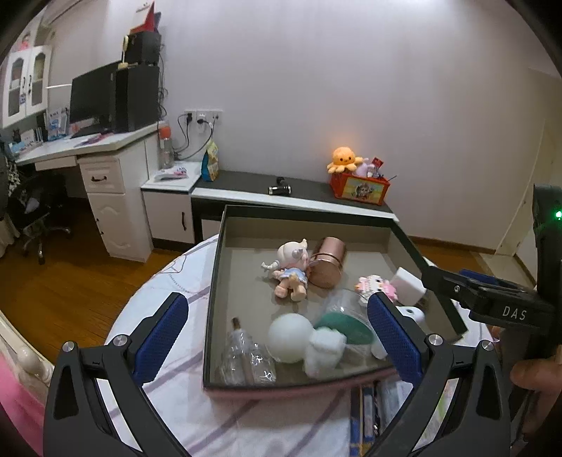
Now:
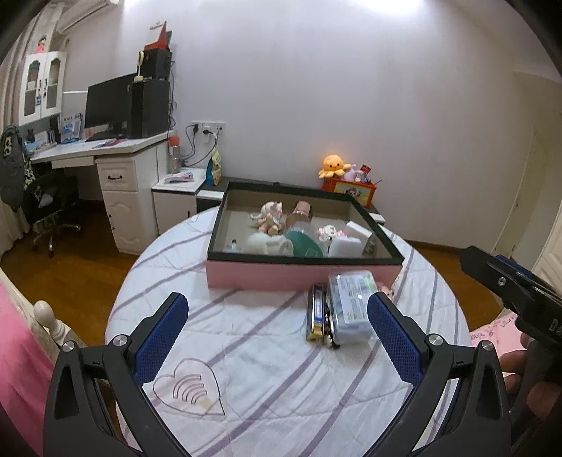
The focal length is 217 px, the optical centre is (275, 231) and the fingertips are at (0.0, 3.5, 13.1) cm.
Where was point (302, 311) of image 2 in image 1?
[343, 421]
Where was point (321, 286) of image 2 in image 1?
[371, 388]
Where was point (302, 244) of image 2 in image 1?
[347, 325]
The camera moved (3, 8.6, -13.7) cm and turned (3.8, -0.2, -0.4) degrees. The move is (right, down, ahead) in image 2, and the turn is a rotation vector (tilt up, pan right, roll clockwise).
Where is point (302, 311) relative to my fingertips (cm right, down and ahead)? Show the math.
Match in image 1: (343, 421)
Lens distortion: too large to triangulate
Estimated depth ≈ 25.8 cm
Right of the camera ≈ 3.3 cm
Down from the camera ≈ 10.1 cm
From the fingertips = (right, down, depth) − fingertips = (3.3, 10.1, 25.8) − (0.0, 3.5, 13.1) = (3.3, 6.6, 12.7) cm
Would closing now pinch that exact spot? no
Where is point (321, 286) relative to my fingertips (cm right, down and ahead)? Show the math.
Match in image 1: (371, 388)
Lens distortion: too large to triangulate
Estimated depth ≈ 27.9 cm
Right of the camera ≈ 6.2 cm
Down from the camera ≈ 7.4 cm
From the fingertips = (right, down, depth) − fingertips = (6.2, 7.4, 27.9) − (0.0, 3.5, 13.1) = (6.2, 3.9, 14.8) cm
Would closing now pinch that exact spot? no
